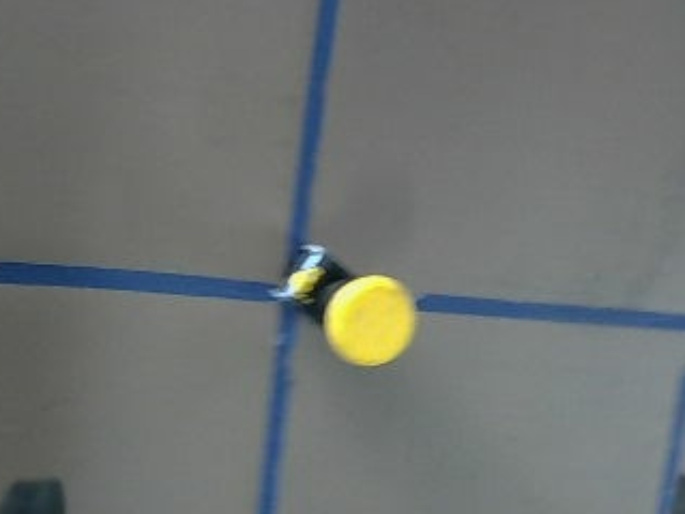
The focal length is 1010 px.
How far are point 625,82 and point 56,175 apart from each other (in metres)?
0.289

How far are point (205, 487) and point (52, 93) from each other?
19.9cm

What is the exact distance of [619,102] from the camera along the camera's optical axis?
52.2cm

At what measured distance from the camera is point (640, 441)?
57.3 centimetres

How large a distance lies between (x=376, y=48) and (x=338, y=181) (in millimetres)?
64

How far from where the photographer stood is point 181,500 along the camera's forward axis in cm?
48.1

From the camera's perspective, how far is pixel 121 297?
1.477 ft

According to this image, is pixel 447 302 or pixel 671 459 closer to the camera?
pixel 447 302

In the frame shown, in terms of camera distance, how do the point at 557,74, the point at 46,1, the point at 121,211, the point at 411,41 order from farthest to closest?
1. the point at 557,74
2. the point at 411,41
3. the point at 121,211
4. the point at 46,1

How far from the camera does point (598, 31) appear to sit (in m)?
0.509

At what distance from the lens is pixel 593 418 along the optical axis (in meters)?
0.558

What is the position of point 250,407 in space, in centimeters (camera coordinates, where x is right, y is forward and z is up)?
(-4.5, 48.4, -7.3)

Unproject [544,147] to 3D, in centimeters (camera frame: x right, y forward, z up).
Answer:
(10.1, 51.2, 5.5)

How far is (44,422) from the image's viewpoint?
45.0cm

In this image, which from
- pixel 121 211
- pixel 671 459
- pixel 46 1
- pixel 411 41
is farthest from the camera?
pixel 671 459

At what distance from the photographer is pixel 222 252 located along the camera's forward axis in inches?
18.22

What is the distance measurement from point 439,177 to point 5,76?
0.683 ft

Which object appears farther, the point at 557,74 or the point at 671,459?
the point at 671,459

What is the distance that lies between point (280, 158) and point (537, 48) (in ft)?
0.465

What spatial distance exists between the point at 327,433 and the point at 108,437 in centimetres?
10.9

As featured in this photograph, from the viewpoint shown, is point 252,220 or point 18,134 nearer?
point 18,134

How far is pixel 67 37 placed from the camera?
419mm

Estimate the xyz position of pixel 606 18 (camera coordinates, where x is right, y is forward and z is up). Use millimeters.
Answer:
(132, 509, 119)
